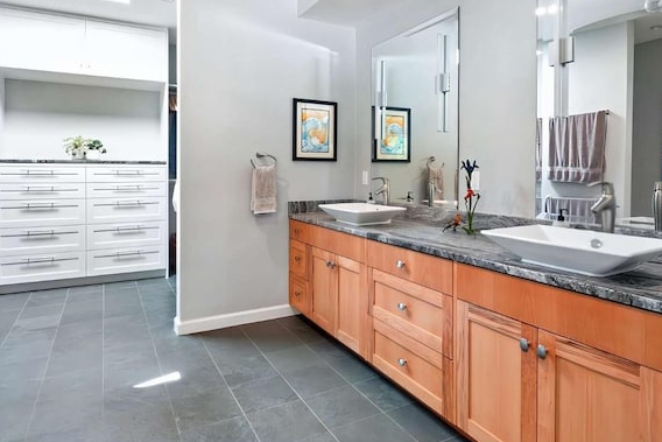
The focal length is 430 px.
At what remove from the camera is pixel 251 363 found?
2.56 m

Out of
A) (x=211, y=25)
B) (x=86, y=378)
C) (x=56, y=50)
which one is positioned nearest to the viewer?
(x=86, y=378)

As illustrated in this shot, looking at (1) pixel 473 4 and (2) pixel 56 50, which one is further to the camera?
(2) pixel 56 50

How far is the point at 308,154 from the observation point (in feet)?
11.0

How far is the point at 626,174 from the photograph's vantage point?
1.74 metres

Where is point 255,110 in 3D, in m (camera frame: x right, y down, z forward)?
(-0.55, -0.81, 3.14)

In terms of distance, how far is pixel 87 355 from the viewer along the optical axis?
266 centimetres

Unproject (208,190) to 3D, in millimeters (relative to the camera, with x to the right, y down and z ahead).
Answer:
(-867, -214, 3030)

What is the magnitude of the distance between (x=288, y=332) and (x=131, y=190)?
7.96 ft

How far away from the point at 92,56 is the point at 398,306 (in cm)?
381

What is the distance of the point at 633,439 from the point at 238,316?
8.36 ft

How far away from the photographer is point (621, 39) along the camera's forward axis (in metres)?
1.75

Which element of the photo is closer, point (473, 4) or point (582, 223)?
point (582, 223)

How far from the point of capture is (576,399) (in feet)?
4.19

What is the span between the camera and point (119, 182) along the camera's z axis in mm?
4302

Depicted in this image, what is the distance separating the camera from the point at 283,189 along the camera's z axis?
130 inches

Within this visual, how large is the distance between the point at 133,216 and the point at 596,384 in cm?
425

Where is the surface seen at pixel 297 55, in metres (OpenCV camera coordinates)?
(-0.26, -1.27, 3.28)

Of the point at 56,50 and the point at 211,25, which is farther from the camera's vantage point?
the point at 56,50

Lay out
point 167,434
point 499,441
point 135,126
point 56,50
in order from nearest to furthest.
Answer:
point 499,441
point 167,434
point 56,50
point 135,126

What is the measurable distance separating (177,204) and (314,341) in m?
1.33

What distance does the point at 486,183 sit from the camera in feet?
7.75

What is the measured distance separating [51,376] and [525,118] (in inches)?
113
